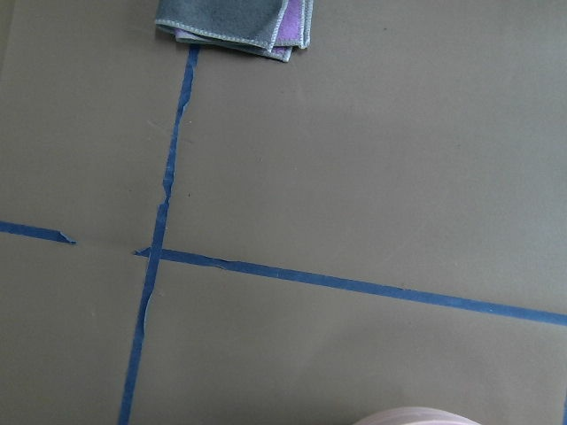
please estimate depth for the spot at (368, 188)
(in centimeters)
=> about 38.4 cm
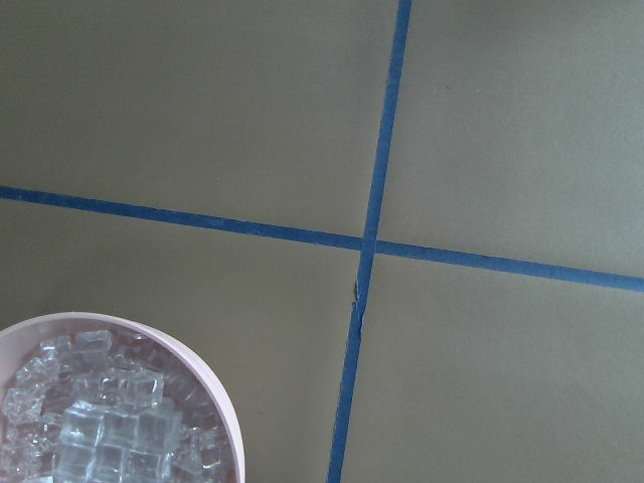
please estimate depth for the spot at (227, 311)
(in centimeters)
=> about 36.6 cm
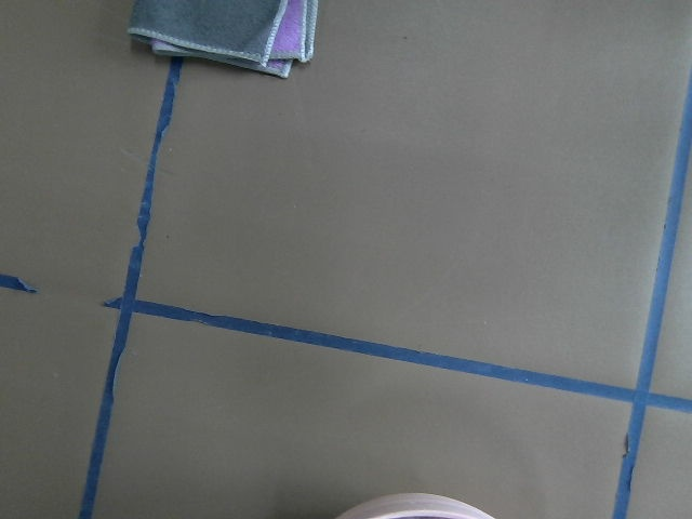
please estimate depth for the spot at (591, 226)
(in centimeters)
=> about 38.6 cm
